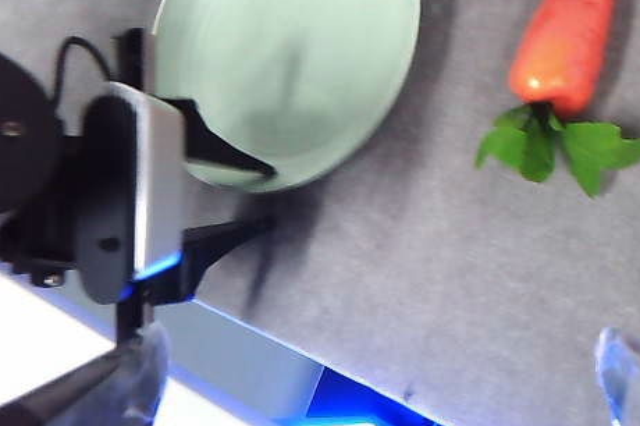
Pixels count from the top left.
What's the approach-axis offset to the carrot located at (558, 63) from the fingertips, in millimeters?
198 mm forward.
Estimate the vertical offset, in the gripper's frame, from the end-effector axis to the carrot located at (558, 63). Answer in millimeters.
For the arm to point straight at the carrot located at (558, 63), its up/down shift in the gripper frame is 35 mm up.
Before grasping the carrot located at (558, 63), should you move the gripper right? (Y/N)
Y.
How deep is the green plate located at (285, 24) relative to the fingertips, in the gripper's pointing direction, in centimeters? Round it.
Something like 33 cm.
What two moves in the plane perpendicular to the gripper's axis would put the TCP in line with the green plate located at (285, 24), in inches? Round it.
It's 3 in left and 2 in up in the gripper's frame.
